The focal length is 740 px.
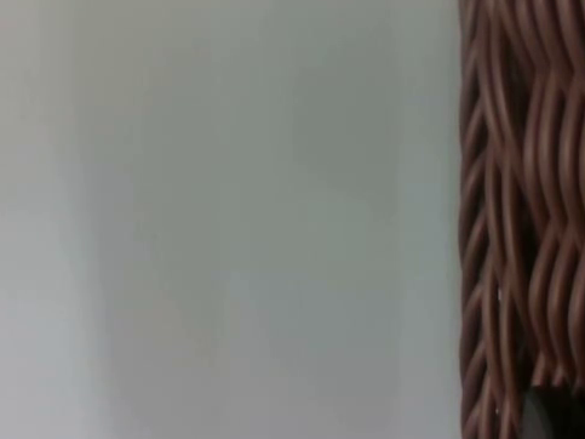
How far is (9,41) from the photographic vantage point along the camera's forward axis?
22.5cm

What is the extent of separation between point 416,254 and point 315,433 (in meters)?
0.075

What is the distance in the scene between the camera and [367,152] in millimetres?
260

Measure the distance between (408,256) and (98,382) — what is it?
0.116 meters

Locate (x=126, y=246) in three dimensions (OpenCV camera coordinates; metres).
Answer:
(-0.054, 0.009, 0.242)

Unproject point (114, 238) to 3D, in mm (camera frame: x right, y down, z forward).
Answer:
(-57, 6, 240)

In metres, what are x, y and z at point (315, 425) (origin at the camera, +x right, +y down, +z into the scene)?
(0.008, 0.075, 0.268)

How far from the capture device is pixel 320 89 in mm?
253

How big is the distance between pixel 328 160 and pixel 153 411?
10.4 cm

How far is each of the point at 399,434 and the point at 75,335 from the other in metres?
0.124

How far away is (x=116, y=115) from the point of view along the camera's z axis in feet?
0.774

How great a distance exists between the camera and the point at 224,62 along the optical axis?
24.3 centimetres

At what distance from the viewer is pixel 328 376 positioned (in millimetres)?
267

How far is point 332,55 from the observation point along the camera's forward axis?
0.252 m

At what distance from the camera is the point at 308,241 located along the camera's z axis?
0.848 ft

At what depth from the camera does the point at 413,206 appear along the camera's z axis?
268 millimetres

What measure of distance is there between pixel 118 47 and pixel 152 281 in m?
0.075

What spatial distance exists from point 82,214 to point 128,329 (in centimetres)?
4.1
